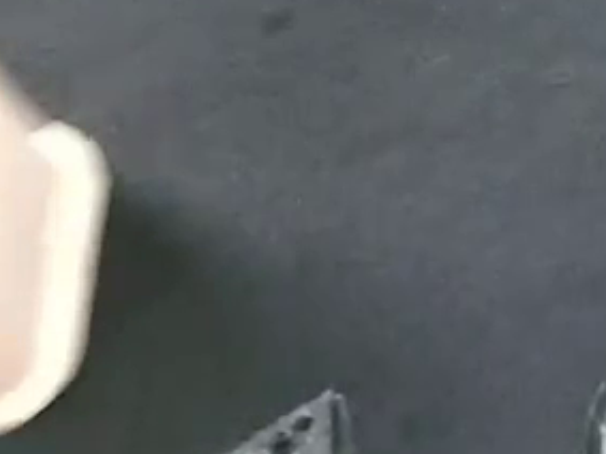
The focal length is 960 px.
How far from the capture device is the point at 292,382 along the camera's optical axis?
0.678 feet

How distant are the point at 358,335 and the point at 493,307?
0.030m

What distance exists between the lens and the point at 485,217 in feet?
0.687

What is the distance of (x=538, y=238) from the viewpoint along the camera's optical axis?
20.4 centimetres

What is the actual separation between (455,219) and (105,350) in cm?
8.2

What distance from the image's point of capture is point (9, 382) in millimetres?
218

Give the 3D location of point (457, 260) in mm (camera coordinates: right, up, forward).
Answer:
(33, -7, 207)

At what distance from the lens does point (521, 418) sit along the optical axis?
0.191 m

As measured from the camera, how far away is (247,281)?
21.8cm

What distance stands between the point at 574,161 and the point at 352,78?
0.056 m

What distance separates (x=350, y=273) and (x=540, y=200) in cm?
4.5

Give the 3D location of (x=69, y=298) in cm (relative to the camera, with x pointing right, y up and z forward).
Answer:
(-5.1, -1.6, 22.5)

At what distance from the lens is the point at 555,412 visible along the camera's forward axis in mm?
190

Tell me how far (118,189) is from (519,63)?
0.318ft

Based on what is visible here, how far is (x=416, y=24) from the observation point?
232 millimetres

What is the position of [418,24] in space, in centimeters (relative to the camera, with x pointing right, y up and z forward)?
(2.7, 4.8, 23.1)

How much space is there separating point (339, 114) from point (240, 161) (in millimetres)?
25

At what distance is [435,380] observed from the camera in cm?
19.9
